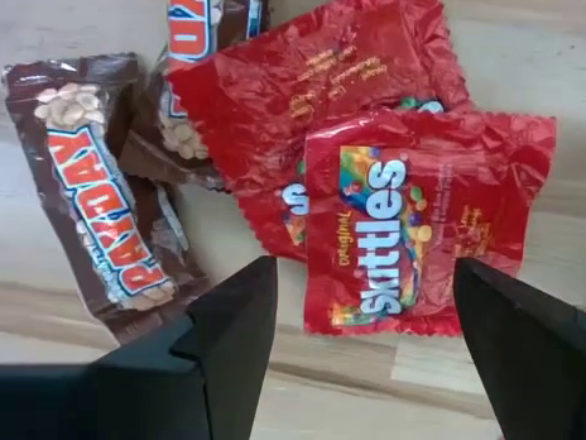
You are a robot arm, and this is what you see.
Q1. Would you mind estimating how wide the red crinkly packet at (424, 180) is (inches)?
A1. 2.8 inches

